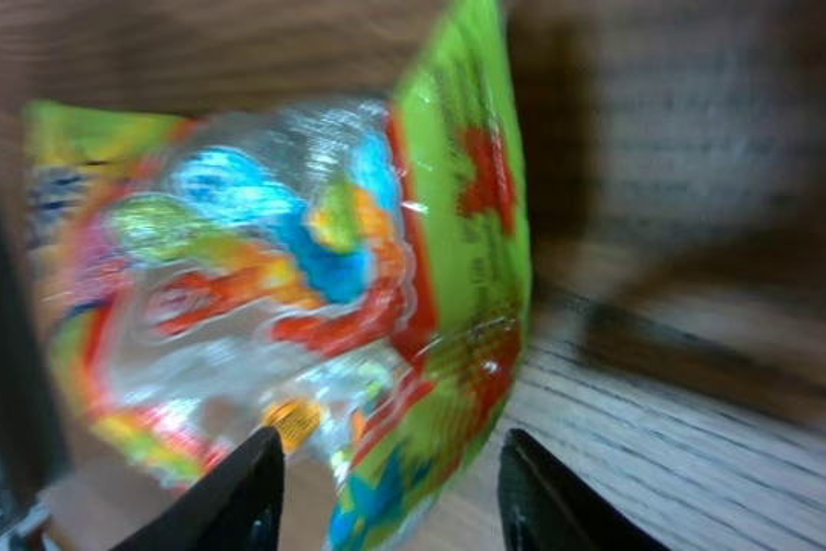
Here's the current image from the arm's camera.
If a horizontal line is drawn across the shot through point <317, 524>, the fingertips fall above it.
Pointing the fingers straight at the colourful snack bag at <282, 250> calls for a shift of 2.2 cm to the left and 3.3 cm up.
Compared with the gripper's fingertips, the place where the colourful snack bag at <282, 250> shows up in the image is higher.
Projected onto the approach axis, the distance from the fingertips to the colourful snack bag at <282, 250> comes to 2.3 cm.
